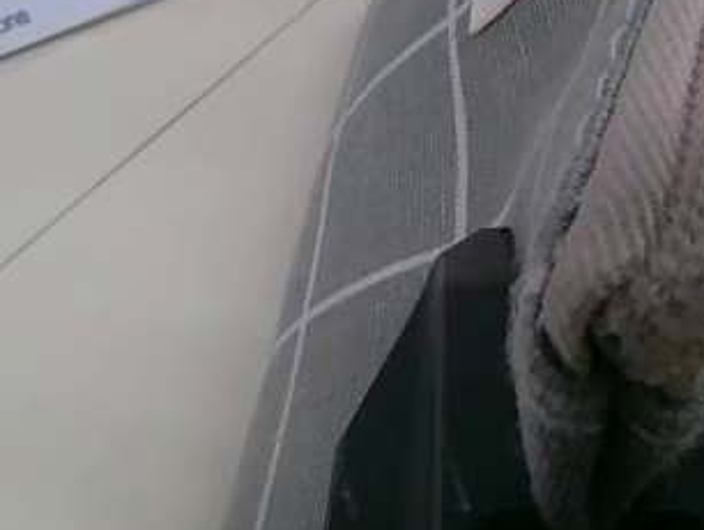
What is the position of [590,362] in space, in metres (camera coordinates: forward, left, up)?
(0.059, -0.016, -0.006)

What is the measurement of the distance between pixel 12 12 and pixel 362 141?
0.853 feet

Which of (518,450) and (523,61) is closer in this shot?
(518,450)

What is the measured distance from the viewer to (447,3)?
0.524ft

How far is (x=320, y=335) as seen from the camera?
142mm

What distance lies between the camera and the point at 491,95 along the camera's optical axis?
132 mm

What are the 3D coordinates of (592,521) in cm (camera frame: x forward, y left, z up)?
(6.4, -1.7, -1.8)

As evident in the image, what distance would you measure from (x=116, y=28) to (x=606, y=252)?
1.102 feet

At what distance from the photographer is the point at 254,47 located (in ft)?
0.971

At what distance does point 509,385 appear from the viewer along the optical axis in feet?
0.215

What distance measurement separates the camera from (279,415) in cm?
14.2

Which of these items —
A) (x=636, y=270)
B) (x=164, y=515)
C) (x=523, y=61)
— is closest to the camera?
(x=636, y=270)

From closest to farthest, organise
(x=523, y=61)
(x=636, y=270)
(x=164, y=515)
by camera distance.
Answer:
1. (x=636, y=270)
2. (x=523, y=61)
3. (x=164, y=515)

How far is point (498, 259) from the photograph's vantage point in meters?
0.078

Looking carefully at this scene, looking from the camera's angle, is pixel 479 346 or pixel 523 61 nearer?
pixel 479 346

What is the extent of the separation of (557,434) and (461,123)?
0.082 m

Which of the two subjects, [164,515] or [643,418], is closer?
[643,418]

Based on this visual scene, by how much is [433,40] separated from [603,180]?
10.4 centimetres

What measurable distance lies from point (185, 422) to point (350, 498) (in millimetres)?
119

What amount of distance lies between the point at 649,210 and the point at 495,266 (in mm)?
20

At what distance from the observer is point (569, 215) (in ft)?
0.204

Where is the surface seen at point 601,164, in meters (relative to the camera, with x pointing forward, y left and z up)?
(0.062, -0.017, 0.007)

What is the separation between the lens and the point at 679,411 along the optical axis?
0.198 ft
